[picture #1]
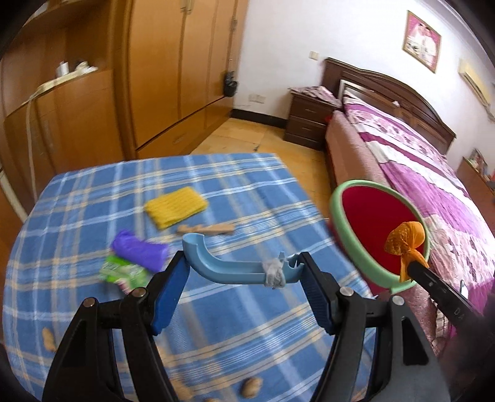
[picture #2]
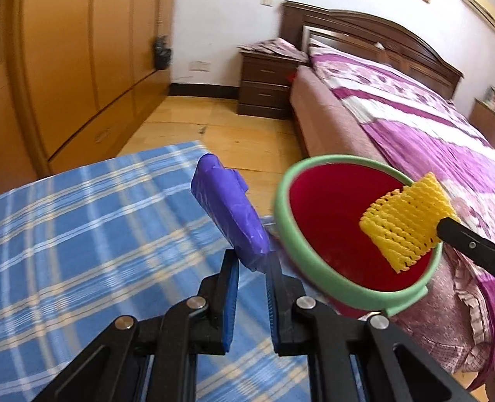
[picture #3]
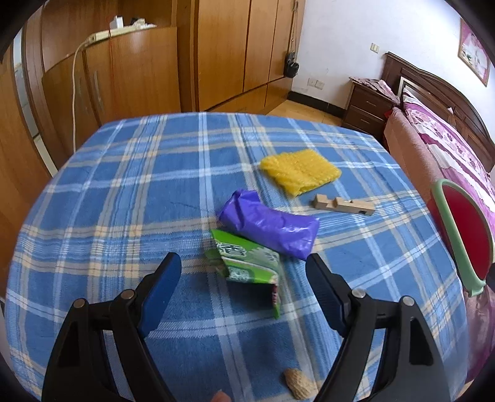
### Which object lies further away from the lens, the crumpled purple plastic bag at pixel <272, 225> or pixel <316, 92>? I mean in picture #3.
Pixel <316, 92>.

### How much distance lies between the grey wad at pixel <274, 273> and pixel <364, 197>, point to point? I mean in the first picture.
~383 millimetres.

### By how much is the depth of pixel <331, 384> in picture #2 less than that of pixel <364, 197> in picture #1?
335 millimetres.

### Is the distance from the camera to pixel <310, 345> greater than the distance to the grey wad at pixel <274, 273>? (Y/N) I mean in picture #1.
Y.

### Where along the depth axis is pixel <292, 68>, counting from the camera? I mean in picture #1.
~1589 millimetres.

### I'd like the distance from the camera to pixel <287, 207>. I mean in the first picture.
~312 millimetres.

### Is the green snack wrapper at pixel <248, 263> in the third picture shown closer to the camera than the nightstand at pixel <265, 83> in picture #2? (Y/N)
Y.

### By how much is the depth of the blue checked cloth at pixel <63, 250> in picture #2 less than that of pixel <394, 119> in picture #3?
876 millimetres.

